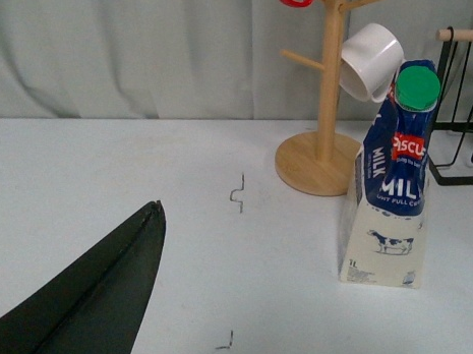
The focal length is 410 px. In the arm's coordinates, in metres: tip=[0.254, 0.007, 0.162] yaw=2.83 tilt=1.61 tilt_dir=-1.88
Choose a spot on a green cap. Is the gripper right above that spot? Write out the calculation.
Green cap: pixel (416, 83)
Spot straight below the gripper: below the picture
Error right in the picture ≈ 0.081 m
Error up in the picture ≈ 0.174 m
Picture right, in the arm's axes = (cos(yaw), sin(yaw)) = (cos(2.83), sin(2.83)) = (-0.952, 0.307)
Picture up, in the arm's axes = (-sin(yaw), cos(yaw)) = (-0.307, -0.952)
Move = error right · picture right + error up · picture up = 0.081 · (-0.952, 0.307) + 0.174 · (-0.307, -0.952) = (-0.131, -0.141) m
New position = tip + move = (0.254, 0.007) + (-0.131, -0.141) = (0.123, -0.134) m
Length of the move = √((-0.131)² + (-0.141)²) = 0.192 m
Lined up (within 0.02 m)? 0.192 ≥ 0.02, so no
